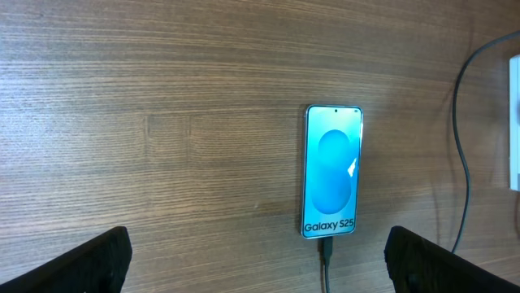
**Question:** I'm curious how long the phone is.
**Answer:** 14.5 cm.

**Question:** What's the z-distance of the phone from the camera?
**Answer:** 28.7 cm.

